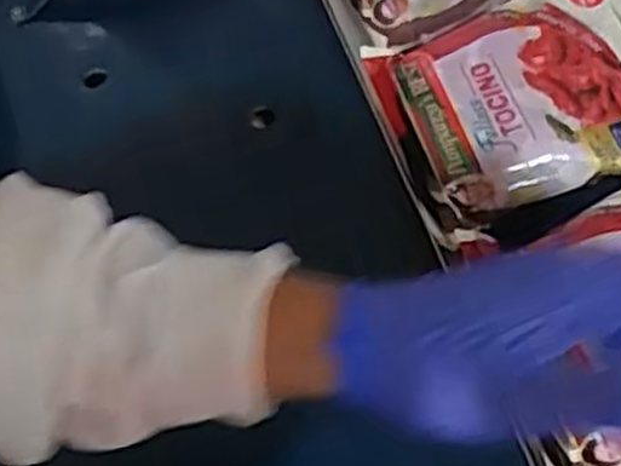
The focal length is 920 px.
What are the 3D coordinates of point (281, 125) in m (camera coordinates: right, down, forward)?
(-0.020, -0.071, 0.606)

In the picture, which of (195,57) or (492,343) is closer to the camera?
(492,343)

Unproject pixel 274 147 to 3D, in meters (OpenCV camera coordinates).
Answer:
(-0.024, -0.057, 0.608)

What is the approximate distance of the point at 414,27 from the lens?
59.6cm

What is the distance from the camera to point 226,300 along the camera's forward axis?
0.335 m

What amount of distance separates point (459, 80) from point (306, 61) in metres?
0.199

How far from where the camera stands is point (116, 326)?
32.6 cm

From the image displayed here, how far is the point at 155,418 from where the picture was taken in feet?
1.158

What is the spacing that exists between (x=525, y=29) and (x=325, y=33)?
0.199 meters

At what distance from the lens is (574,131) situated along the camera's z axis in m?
0.508

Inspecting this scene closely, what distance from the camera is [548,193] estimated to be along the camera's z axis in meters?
0.508

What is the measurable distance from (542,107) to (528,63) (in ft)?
0.099

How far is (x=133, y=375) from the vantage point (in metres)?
0.330

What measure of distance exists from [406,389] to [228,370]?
6.3 cm

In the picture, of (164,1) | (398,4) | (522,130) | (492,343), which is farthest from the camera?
(164,1)

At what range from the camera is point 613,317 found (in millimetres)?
319

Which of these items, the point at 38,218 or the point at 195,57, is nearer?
the point at 38,218

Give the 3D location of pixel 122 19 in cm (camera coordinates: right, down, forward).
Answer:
(-15.5, -17.6, 74.5)

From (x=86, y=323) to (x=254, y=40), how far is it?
444 millimetres

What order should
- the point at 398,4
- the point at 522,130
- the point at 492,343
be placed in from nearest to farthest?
the point at 492,343
the point at 522,130
the point at 398,4

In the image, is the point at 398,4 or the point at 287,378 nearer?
the point at 287,378

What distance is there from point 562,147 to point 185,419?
0.257m

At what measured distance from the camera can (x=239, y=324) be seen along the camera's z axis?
330mm
